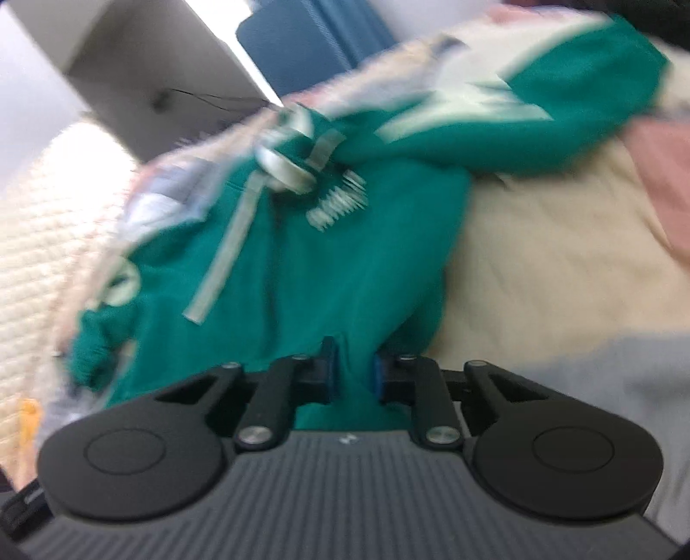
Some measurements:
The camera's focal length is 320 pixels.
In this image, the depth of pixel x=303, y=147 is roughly 36.3 cm.
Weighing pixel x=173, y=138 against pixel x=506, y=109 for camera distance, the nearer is pixel x=506, y=109.
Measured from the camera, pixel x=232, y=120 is 139.2 cm away.
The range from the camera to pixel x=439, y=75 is 37.3 cm.
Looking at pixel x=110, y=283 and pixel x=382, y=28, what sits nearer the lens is pixel x=110, y=283.
